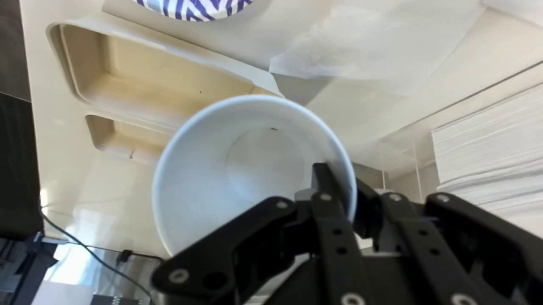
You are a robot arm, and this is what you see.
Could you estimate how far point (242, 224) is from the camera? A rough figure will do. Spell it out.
Eleven centimetres.
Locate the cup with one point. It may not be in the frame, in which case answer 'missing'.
(263, 165)
